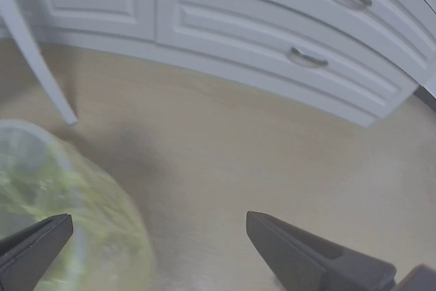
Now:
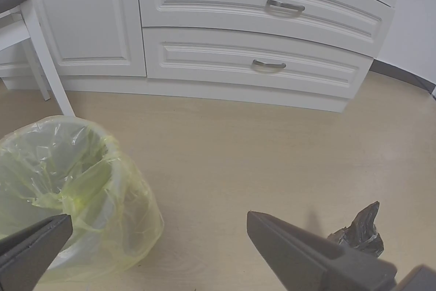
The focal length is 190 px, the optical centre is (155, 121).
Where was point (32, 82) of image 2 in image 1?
hidden
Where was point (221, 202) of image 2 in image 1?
[218, 215]
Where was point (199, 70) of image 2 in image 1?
[221, 44]
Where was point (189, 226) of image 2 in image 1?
[177, 237]
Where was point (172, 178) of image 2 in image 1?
[167, 176]
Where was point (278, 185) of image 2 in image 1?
[283, 204]
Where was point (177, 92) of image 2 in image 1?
[189, 64]
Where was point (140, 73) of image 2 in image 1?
[147, 35]
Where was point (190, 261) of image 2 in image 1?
[171, 276]
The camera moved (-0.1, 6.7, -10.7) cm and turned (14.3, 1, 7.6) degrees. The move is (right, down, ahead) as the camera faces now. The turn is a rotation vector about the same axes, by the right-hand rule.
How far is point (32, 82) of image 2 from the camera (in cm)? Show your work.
Match in image 1: hidden, so can't triangulate
Estimated depth ≈ 78.7 cm
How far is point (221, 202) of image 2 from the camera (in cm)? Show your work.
Match in image 1: (218, 215)
Lens distortion: too large to triangulate
Estimated depth ≈ 40.8 cm
